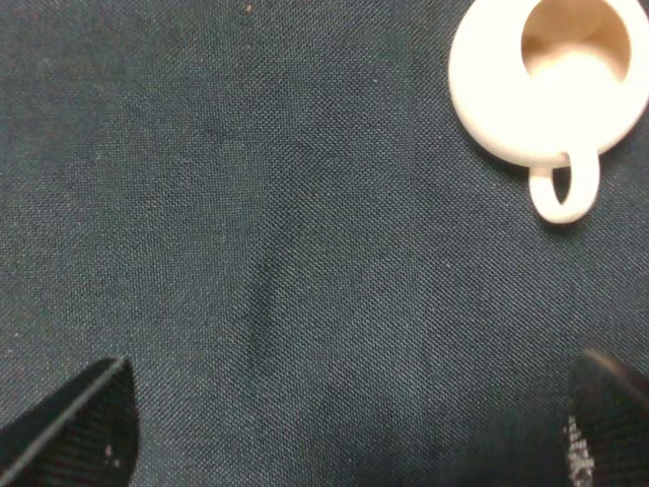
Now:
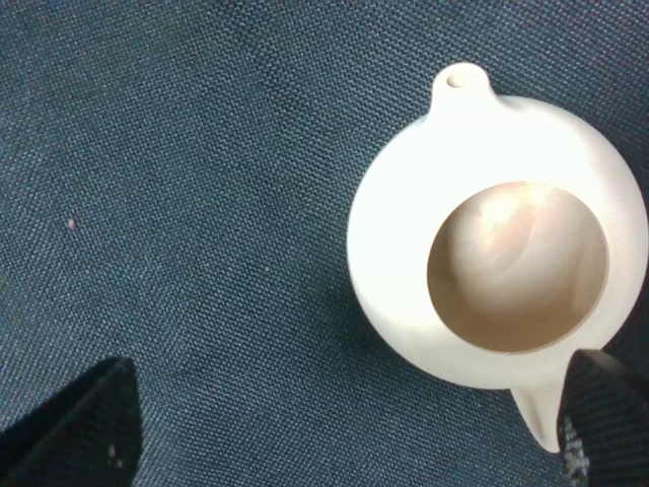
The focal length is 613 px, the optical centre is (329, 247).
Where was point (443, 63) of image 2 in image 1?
out of view
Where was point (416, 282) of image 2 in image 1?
[518, 30]
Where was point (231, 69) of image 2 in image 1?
out of view
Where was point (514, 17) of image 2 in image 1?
out of view
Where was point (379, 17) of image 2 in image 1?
out of view
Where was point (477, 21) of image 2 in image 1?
out of view
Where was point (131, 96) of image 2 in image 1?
out of view
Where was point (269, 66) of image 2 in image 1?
out of view
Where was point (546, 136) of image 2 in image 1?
out of view
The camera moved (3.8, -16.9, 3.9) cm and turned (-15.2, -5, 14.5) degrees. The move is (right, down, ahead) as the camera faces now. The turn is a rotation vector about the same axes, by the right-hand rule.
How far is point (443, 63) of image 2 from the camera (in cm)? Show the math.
Same point in image 1: out of view, so can't triangulate
Estimated depth ≈ 20.3 cm
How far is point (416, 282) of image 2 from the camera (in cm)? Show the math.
Same point in image 1: (518, 30)
Lens distortion: small
With the camera's turn undone = (518, 30) rotated by (15.2, 5, -14.5) degrees = (518, -246)
Parallax in y = -246 - 282 = -528 px
Pixels from centre = -246 - 247 = -493 px
Depth = (focal length × move down - pixels from centre × move ahead) / parallax = (613 × (-16.9) - (-493) × 3.9) / (-528) = (-10359.7 - (-1922.7)) / (-528) = -8437 / (-528) = 16.0 cm
